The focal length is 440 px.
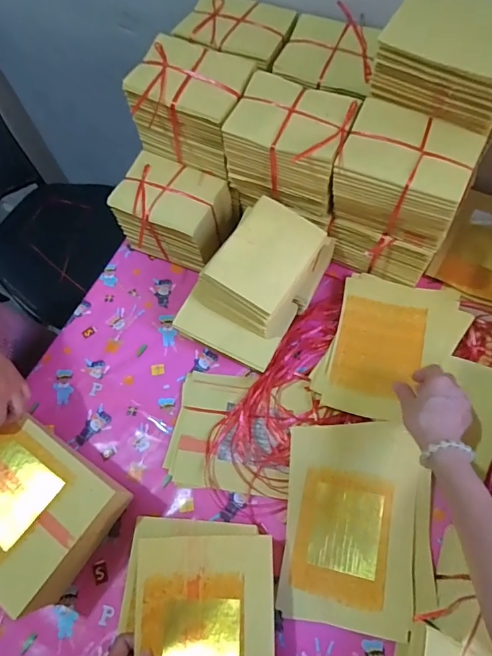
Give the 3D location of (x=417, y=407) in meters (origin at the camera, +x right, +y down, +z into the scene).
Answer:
(0.202, 0.094, 0.515)

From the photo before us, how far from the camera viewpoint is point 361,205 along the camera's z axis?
62.4cm

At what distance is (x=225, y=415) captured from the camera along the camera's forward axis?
0.668 m

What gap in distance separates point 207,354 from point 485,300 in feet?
1.528

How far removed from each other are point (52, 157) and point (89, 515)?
119.6 cm

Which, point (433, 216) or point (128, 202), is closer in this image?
point (433, 216)

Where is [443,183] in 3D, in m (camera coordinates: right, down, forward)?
(0.244, -0.178, 0.539)

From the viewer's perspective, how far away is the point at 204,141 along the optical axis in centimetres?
64.5

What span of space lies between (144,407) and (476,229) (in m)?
0.652

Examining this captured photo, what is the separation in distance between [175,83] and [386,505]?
0.657 metres

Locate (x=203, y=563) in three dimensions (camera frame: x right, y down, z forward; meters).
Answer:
(-0.051, 0.286, 0.530)

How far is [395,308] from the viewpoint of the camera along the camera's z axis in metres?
0.709

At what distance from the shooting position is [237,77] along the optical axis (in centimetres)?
62.2

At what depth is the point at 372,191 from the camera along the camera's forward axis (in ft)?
1.892

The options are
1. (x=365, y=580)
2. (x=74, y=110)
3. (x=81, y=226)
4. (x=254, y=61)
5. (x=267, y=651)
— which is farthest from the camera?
(x=74, y=110)

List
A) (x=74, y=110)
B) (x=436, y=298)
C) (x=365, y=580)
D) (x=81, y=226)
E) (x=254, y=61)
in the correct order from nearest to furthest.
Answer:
(x=365, y=580) → (x=254, y=61) → (x=436, y=298) → (x=81, y=226) → (x=74, y=110)

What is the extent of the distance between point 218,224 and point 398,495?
495mm

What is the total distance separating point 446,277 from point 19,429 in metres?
0.698

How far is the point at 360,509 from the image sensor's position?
0.589 metres

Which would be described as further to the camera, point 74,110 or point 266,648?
point 74,110

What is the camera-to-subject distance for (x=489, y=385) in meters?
0.604

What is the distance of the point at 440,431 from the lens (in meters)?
0.469

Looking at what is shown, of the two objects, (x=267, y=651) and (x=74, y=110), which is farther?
(x=74, y=110)
